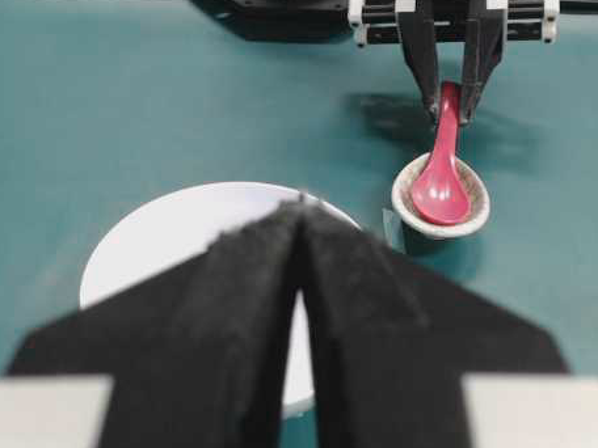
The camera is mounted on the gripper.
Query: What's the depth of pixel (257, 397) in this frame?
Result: Somewhere near 7.7 centimeters.
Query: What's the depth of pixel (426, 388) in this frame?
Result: Somewhere near 6.2 centimeters.
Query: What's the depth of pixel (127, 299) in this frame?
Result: Somewhere near 7.9 centimeters.
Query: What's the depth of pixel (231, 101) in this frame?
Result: Somewhere near 62.4 centimeters.
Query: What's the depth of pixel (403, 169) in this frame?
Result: Somewhere near 55.9 centimeters.
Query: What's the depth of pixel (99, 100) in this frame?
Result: Somewhere near 61.3 centimeters.
